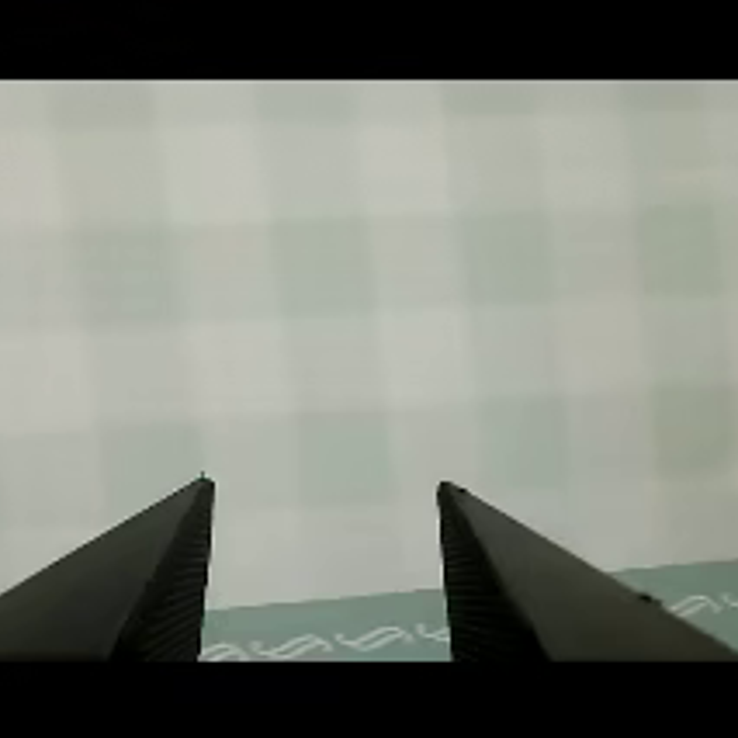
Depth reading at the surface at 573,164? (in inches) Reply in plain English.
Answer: Roughly 14.0 in.
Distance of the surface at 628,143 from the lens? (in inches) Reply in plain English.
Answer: It's roughly 14.1 in from the lens.
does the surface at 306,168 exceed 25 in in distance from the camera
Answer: nope
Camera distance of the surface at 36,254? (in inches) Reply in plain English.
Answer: Somewhere near 12.5 in.
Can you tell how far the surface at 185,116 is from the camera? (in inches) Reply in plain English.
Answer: Approximately 12.8 in.
